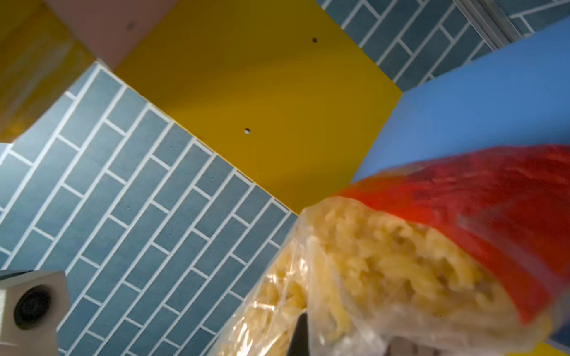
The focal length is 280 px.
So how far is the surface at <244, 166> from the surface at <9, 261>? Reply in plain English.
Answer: About 507 mm.
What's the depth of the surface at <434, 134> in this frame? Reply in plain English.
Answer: The camera is 235 mm from the surface at <434, 134>.
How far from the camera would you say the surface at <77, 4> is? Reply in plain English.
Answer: 186 mm or so.
